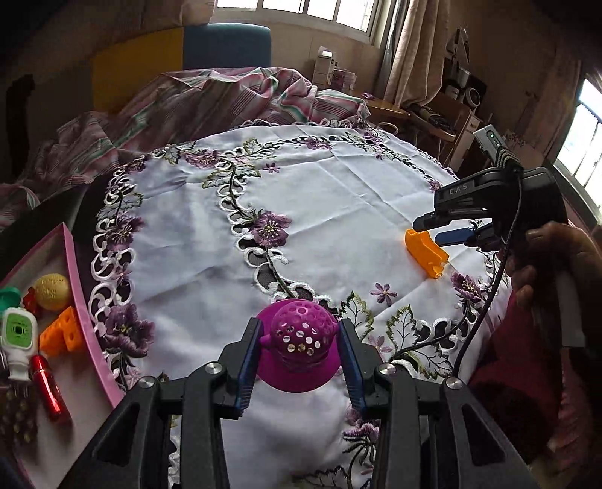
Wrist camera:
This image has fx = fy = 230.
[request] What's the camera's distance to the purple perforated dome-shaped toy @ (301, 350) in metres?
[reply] 0.099 m.
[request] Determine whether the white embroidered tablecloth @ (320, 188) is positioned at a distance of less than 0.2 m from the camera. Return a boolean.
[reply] False
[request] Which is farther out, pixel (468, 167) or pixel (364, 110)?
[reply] Pixel (468, 167).
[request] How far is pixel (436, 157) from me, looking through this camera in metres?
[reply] 1.524 m.
